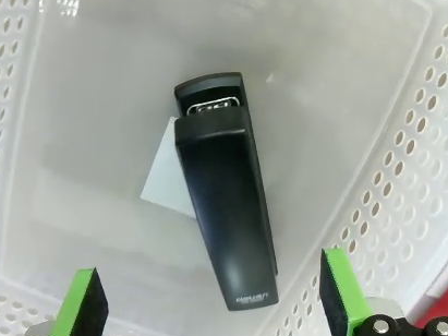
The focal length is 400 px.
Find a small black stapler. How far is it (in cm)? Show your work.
Pixel: (225, 199)
Opposite edges: (191, 199), (263, 185)
Apparent size = √((263 − 191)² + (199 − 185)²) = 73 px
Real size ≈ 2.9 cm
Depth = focal length × real size ÷ apparent size = 400 × 2.9 ÷ 73 = 15.9 cm
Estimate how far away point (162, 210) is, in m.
0.217
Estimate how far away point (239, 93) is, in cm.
17.6
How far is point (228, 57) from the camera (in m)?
0.182
